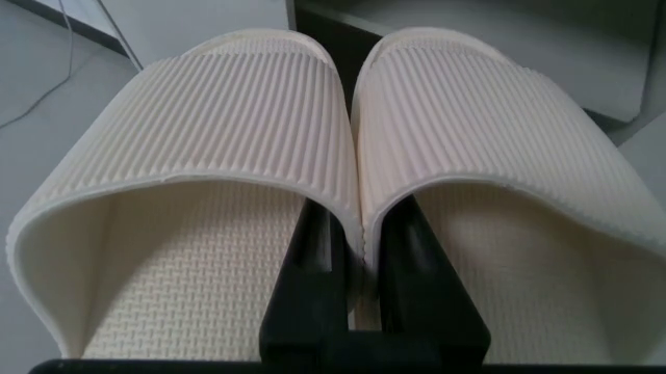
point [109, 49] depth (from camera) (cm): 105.0
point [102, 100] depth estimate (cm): 120.5
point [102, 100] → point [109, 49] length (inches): 9.2
